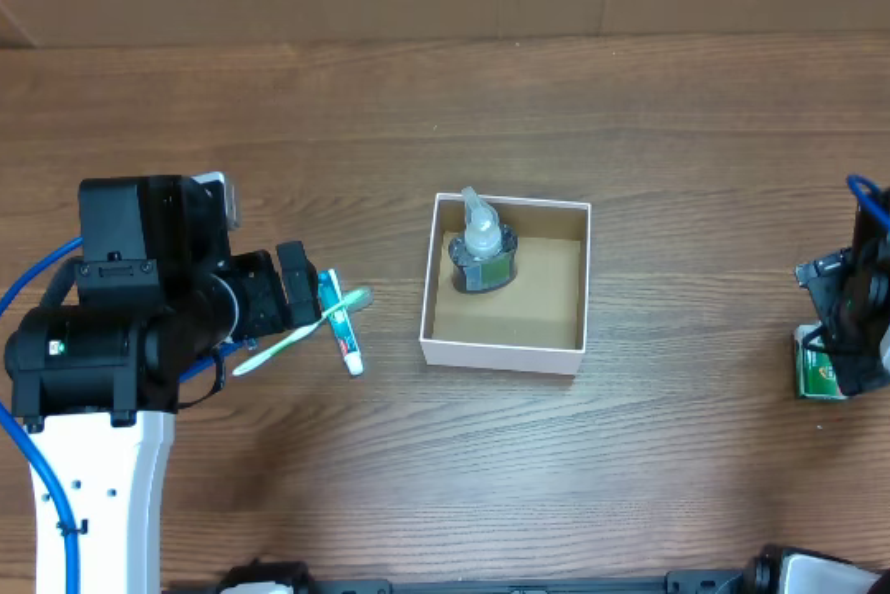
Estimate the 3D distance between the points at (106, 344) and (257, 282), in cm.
17.9
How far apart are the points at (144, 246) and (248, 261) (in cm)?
12.3
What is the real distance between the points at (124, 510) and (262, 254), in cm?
23.0
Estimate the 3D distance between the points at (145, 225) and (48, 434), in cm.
13.4
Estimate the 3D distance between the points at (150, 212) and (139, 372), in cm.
11.6
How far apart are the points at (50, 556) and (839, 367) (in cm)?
66.4
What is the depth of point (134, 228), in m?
0.448
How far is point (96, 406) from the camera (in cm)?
39.4
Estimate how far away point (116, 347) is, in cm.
40.0
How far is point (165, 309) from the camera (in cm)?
43.8
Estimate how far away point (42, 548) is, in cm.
38.3
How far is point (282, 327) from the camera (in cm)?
57.7
